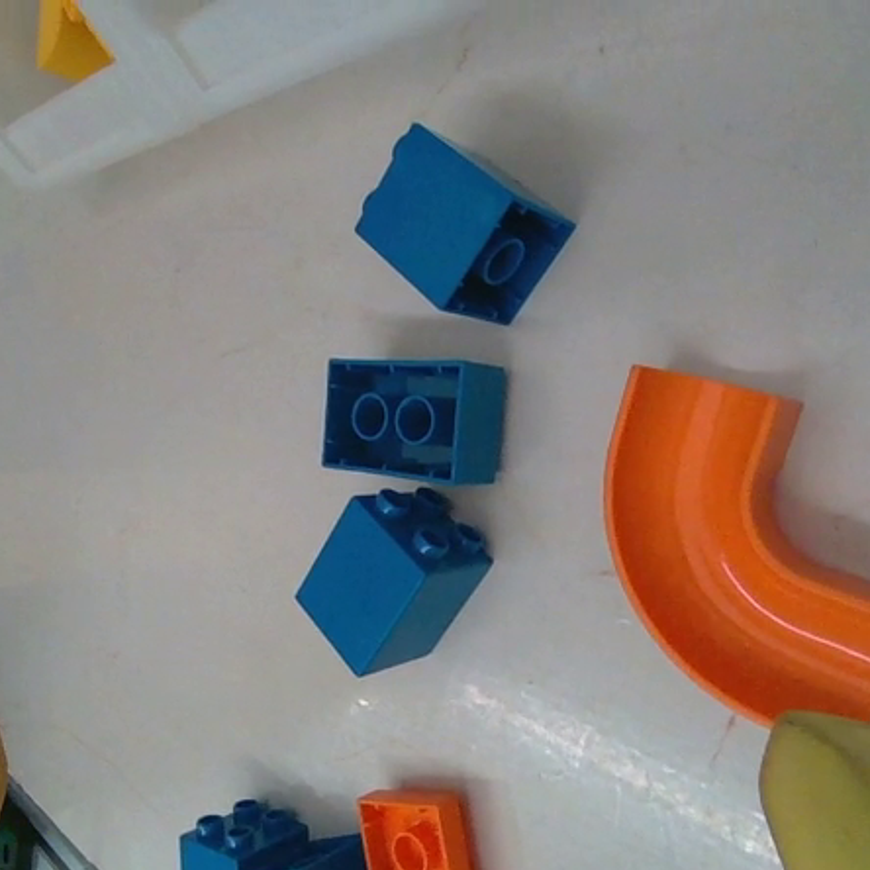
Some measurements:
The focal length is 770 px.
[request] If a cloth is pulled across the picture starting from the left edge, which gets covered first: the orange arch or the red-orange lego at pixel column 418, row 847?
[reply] the red-orange lego
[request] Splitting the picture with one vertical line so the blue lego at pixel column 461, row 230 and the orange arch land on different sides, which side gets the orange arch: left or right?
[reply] right
